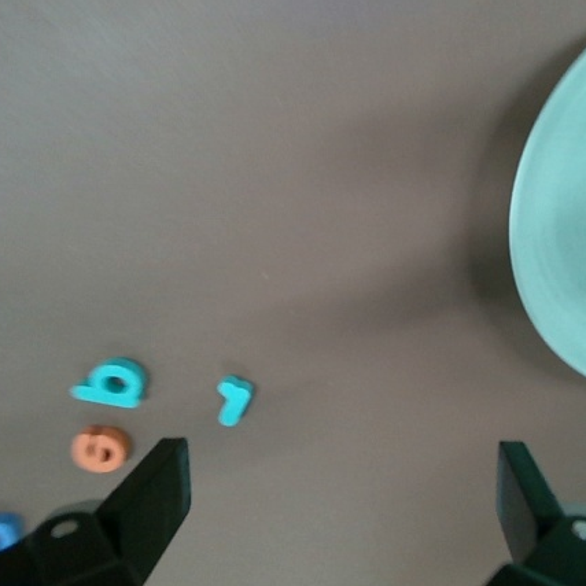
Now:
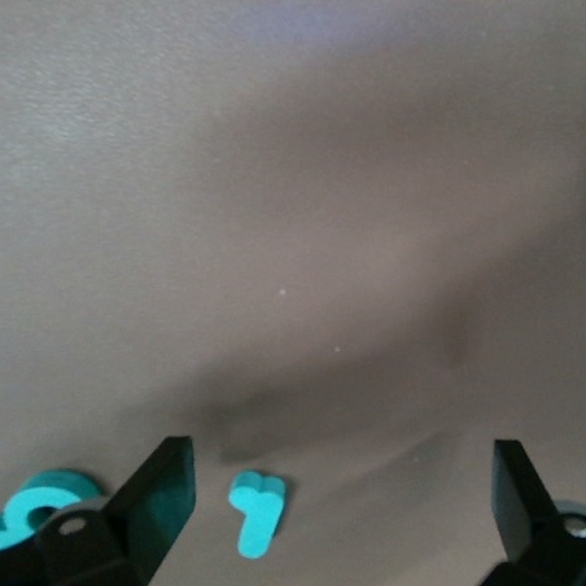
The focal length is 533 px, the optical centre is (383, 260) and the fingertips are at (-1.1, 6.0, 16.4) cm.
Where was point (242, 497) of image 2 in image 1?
[225, 388]
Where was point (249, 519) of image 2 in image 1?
[228, 402]
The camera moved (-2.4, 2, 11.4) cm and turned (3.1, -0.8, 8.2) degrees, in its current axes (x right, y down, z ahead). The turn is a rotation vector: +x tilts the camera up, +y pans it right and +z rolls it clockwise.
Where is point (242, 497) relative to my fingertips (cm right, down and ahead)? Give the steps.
Match in image 1: (225, 388)
Lens distortion: small
Corrected for the turn = (225, 388) rotated by (-3.1, 0.8, -8.2) degrees = (253, 439)
Shift in y = 439 - 497 = -58 px
Pixels from centre = 439 - 260 = 179 px
Depth = (focal length * move down - pixels from centre * move ahead) / shift = (533 * 2 - 179 * 11.4) / (-58) = (1066 - 2040.6) / (-58) = -974.6 / (-58) = 16.8 cm
Right of the camera = (x - centre x) * depth / focal length = (242 - 383) * 16.8 / 533 = -4.4 cm
Down from the camera = (y - centre y) * depth / focal length = (497 - 260) * 16.8 / 533 = 7.5 cm
Offset = (right, down, depth) - fingertips = (-4.4, 7.5, 16.8) - (-1.1, 6.0, 16.4) = (-3.3, 1.5, 0.4) cm
Is that point where the fingertips would close? maybe
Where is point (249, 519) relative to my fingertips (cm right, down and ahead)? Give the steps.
Match in image 1: (228, 402)
Lens distortion: small
Corrected for the turn = (228, 402) rotated by (-3.1, 0.8, -8.2) degrees = (258, 453)
Shift in y = 453 - 519 = -66 px
Pixels from centre = 453 - 260 = 193 px
Depth = (focal length * move down - pixels from centre * move ahead) / shift = (533 * 2 - 193 * 11.4) / (-66) = (1066 - 2200.2) / (-66) = -1134.2 / (-66) = 17.2 cm
Right of the camera = (x - centre x) * depth / focal length = (249 - 383) * 17.2 / 533 = -4.3 cm
Down from the camera = (y - centre y) * depth / focal length = (519 - 260) * 17.2 / 533 = 8.4 cm
Offset = (right, down, depth) - fingertips = (-4.3, 8.4, 17.2) - (-1.1, 6.0, 16.4) = (-3.2, 2.4, 0.8) cm
Is that point where the fingertips would close? no
